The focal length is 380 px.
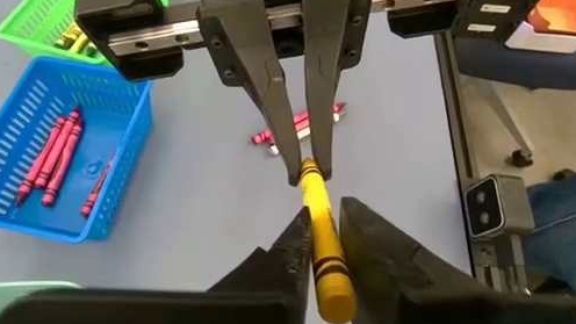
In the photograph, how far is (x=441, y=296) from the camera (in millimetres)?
56

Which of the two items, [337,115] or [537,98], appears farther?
[537,98]

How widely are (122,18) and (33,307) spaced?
15.7cm

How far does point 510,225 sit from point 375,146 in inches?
5.26

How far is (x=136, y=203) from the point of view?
0.330m

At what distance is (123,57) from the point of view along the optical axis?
0.185 meters

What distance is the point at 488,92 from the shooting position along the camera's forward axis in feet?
3.992

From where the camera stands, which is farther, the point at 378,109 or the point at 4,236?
the point at 378,109

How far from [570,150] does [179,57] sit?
1469 mm

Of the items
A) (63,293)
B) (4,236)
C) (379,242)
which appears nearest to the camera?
(63,293)

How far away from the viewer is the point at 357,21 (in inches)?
6.49

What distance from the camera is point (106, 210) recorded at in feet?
0.949

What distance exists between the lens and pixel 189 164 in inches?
13.79

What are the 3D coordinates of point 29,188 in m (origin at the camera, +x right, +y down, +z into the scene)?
(-0.226, 0.023, 0.320)

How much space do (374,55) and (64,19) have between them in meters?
0.343

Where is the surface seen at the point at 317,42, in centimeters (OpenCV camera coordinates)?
(1.2, -4.9, 15.4)

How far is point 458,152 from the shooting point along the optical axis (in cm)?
37.2

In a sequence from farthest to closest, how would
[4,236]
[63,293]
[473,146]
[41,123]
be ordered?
[473,146]
[41,123]
[4,236]
[63,293]

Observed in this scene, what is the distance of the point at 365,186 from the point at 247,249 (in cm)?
12.2

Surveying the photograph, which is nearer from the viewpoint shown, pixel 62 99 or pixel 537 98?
pixel 62 99

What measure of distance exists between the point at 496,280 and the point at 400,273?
310 millimetres

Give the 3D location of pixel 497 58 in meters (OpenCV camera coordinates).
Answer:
(0.477, -0.236, 0.858)

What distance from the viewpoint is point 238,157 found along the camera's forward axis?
357 mm
